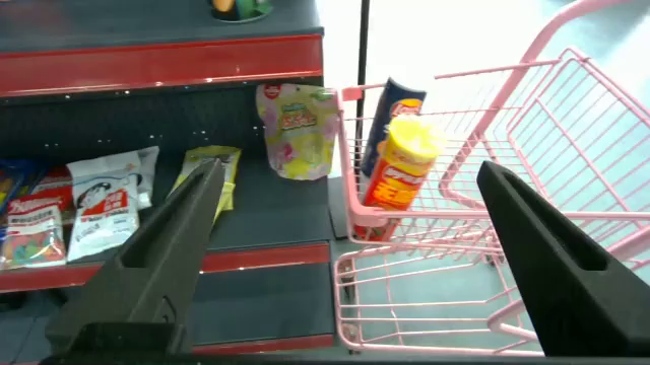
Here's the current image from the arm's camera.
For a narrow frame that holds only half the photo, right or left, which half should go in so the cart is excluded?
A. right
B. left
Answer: B
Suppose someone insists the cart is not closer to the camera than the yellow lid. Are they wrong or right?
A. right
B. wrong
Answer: A
